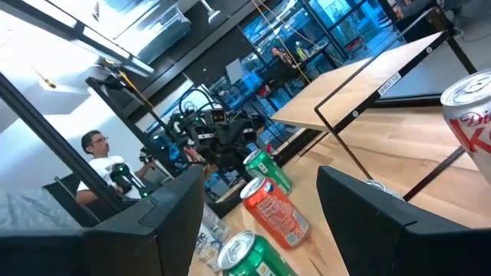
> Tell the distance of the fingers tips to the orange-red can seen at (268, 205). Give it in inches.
approx. 11.8 in
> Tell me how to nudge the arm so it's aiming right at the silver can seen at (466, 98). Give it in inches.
7.4 in to the right / 0.4 in up
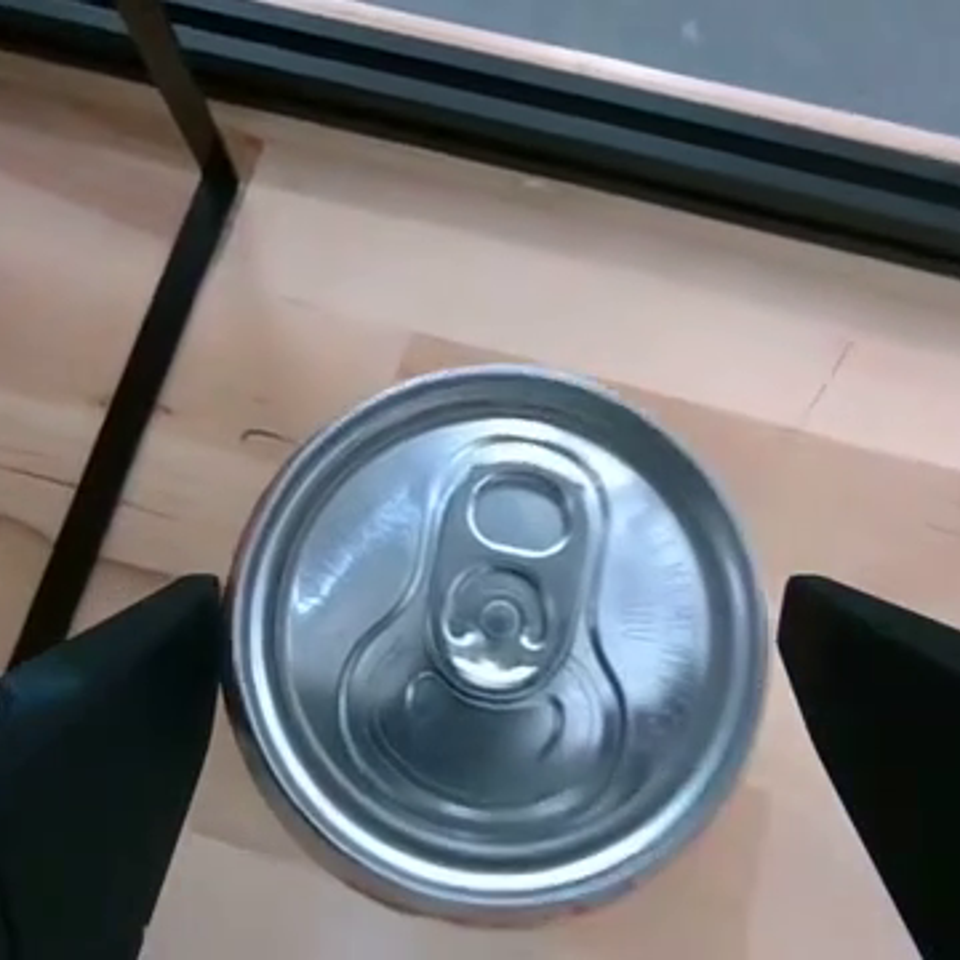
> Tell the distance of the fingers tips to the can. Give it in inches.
approx. 0.9 in
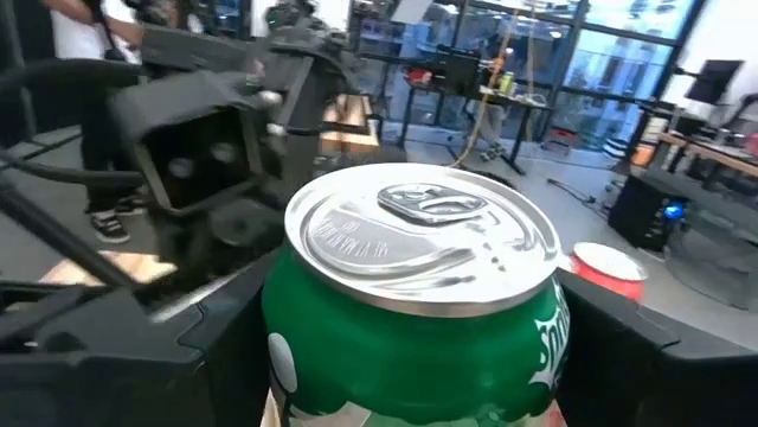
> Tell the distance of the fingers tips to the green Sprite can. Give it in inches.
approx. 2.1 in
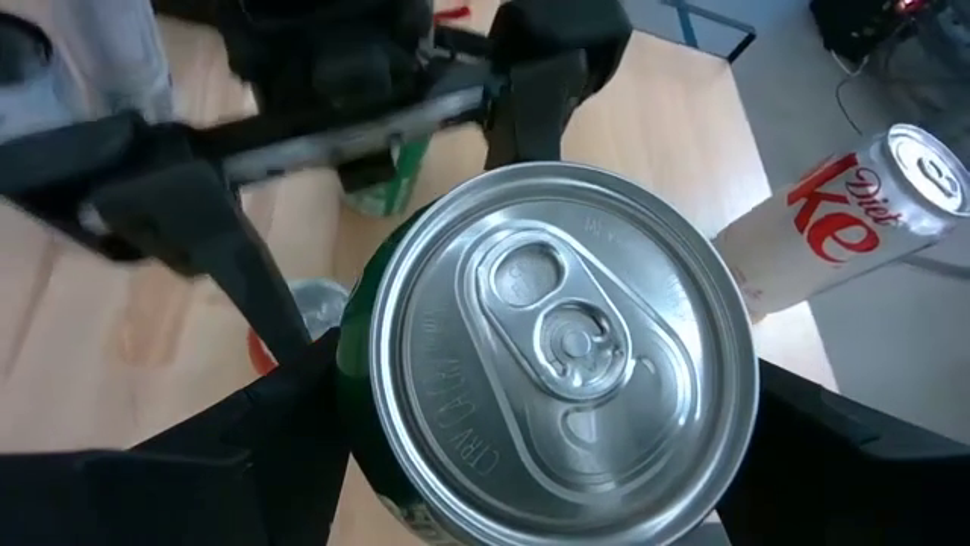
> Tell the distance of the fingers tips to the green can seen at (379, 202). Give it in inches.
approx. 12.6 in
